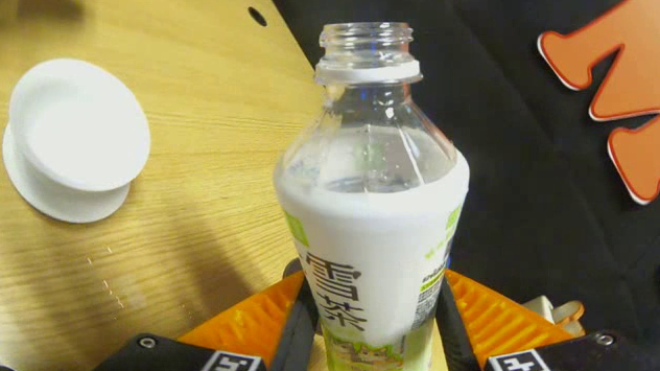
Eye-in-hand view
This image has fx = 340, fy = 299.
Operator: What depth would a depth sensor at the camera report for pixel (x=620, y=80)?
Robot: about 319 millimetres
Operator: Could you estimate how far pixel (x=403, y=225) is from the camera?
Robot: about 77 millimetres
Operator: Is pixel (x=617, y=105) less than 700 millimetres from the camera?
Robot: yes
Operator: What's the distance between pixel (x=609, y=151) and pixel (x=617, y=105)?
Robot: about 78 millimetres
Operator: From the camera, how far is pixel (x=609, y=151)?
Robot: about 352 millimetres
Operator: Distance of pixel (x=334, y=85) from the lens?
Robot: about 83 millimetres
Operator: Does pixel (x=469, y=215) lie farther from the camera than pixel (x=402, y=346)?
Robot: yes
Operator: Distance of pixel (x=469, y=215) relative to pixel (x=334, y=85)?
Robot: about 477 millimetres
